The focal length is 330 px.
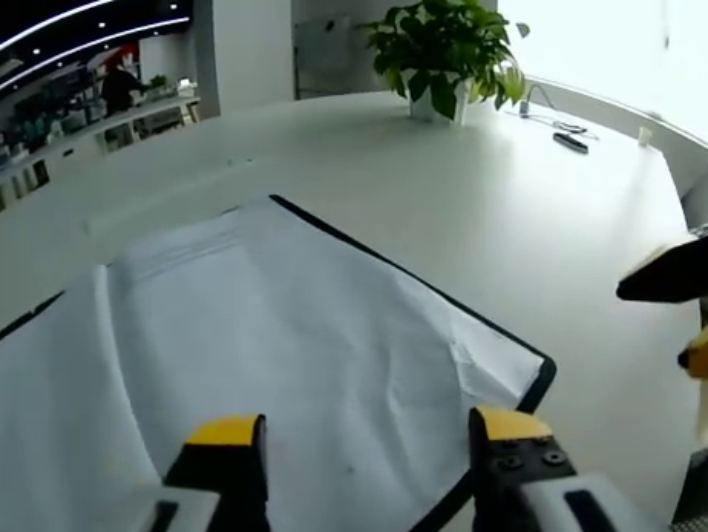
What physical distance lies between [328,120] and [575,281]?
0.646 meters

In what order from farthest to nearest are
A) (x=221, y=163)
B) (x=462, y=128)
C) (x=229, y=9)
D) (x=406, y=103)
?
(x=229, y=9) > (x=406, y=103) > (x=462, y=128) > (x=221, y=163)

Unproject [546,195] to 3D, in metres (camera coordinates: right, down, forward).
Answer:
(0.249, -0.093, 0.360)

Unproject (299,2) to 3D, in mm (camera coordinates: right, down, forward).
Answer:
(-675, -3075, 2806)

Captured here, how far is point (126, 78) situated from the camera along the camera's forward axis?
2863mm

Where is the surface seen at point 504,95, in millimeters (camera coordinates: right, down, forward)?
(370, -424, 658)

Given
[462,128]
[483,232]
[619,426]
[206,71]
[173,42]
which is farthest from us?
[173,42]

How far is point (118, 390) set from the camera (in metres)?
0.138

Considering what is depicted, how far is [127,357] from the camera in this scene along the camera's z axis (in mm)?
156

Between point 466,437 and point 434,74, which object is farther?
point 434,74

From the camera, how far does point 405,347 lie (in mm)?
165

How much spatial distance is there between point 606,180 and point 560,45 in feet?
6.203

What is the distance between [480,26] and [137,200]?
2.407 feet

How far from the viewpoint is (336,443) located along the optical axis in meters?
0.123

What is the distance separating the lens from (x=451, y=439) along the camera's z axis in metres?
0.122

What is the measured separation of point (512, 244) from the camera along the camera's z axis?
0.265 m

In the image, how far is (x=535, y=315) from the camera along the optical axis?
19.5 centimetres

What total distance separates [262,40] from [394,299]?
291.5 centimetres

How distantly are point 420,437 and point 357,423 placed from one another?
0.028m

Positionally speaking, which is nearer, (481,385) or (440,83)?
(481,385)

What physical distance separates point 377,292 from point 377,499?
0.409 feet

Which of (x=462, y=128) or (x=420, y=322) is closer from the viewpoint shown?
(x=420, y=322)

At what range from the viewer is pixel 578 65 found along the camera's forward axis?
1426 mm
